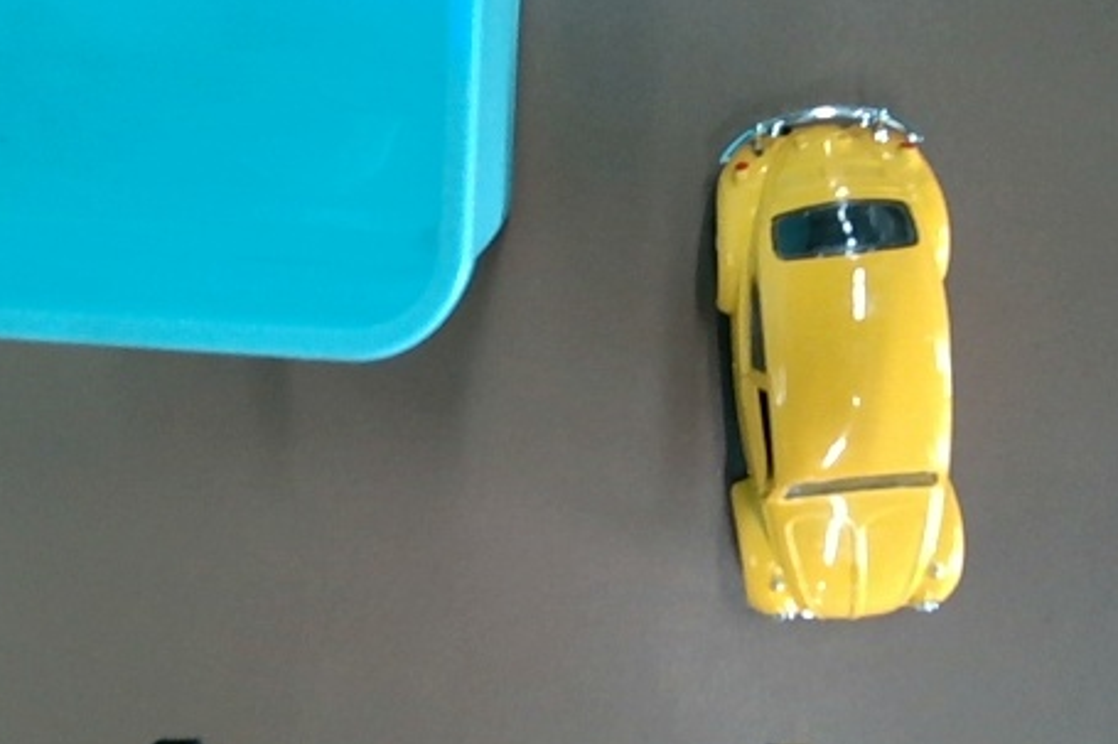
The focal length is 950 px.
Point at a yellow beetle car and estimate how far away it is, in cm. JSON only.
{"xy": [831, 219], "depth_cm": 19.0}
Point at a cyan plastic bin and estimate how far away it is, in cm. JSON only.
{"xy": [143, 87], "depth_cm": 21.1}
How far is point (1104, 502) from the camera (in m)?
0.218
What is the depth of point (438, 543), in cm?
23.1
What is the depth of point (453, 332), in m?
0.219
